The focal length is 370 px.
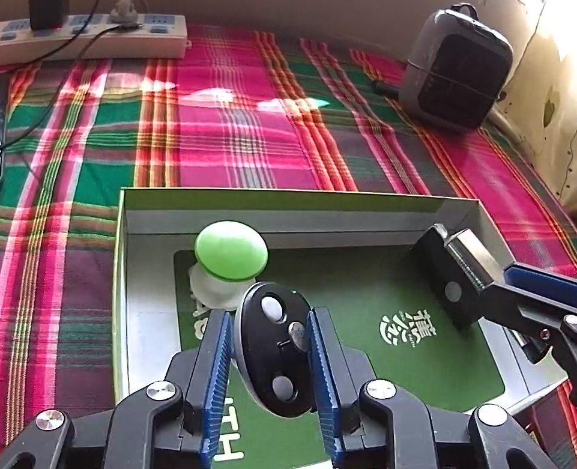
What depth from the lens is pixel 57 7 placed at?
0.266 metres

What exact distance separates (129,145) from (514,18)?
65.5 cm

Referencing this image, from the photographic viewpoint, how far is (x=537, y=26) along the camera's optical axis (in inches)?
17.41

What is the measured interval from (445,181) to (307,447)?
0.269 metres

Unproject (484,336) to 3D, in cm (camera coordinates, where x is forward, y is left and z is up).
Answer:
(21.7, -13.2, -6.8)

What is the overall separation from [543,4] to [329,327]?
2.148 ft

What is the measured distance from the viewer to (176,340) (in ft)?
0.531

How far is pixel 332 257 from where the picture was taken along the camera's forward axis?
0.222 m

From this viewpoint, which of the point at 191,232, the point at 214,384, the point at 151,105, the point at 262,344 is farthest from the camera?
the point at 151,105

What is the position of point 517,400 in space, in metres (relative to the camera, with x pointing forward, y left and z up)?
(0.190, -0.150, -0.108)

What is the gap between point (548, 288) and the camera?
15.1cm

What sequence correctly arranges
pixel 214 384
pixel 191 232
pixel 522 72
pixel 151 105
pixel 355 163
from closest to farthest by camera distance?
pixel 214 384
pixel 191 232
pixel 151 105
pixel 355 163
pixel 522 72

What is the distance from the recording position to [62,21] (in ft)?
0.936

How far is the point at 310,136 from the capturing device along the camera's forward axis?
303mm

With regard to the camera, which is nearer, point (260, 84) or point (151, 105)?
point (151, 105)

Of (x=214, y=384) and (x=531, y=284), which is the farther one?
(x=531, y=284)

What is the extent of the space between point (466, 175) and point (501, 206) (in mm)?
49

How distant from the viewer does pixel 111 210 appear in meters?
0.197

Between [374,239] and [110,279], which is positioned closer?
[110,279]

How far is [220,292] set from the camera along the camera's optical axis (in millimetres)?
178

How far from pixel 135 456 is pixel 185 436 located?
14 millimetres

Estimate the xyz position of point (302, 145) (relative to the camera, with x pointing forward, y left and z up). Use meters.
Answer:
(0.291, -0.012, 0.071)

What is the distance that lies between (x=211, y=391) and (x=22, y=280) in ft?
0.466
